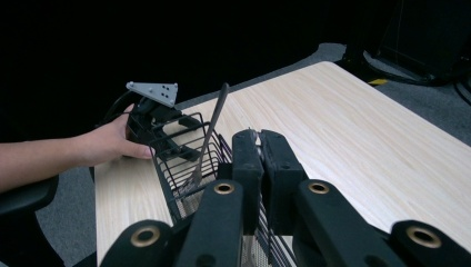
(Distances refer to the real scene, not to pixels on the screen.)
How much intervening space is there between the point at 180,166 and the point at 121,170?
0.110 metres

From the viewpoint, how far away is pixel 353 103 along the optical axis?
507 millimetres

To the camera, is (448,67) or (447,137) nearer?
(447,137)

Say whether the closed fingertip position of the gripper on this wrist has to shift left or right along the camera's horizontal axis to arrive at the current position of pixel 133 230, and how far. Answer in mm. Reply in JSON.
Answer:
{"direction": "left", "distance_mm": 33}

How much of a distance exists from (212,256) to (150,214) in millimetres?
358

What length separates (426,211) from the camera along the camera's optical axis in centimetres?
33.5

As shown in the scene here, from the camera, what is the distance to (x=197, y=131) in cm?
50.8

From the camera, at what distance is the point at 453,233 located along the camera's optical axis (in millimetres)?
312

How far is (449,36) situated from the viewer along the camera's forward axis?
130.2 centimetres

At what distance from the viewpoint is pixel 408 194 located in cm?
35.5

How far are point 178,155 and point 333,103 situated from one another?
340 mm

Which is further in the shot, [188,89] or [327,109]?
[188,89]

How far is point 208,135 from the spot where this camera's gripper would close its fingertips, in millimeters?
197

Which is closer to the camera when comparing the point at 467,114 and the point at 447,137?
the point at 447,137

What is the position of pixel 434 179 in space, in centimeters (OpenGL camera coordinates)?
(30.5, -7.1, -36.7)

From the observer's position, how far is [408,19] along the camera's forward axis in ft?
4.639

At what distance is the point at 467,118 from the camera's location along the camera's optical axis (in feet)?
4.240

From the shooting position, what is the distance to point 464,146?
1.337 feet

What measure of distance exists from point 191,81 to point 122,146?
1.042 meters

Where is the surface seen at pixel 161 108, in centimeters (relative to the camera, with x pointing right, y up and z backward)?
(-11.4, 3.9, -37.6)

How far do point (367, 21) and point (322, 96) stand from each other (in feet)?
3.837

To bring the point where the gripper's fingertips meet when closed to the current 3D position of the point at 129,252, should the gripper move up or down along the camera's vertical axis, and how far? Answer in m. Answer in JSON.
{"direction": "down", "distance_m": 0.018}

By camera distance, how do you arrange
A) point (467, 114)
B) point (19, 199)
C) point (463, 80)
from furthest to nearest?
point (463, 80), point (467, 114), point (19, 199)

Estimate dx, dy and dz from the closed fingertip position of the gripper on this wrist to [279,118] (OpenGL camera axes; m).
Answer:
(0.082, 0.037, -0.384)

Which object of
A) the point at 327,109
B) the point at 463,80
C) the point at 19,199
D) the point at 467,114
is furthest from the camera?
the point at 463,80

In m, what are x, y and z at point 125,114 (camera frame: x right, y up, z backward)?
(-0.184, 0.032, -0.406)

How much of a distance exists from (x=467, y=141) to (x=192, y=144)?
1.417 meters
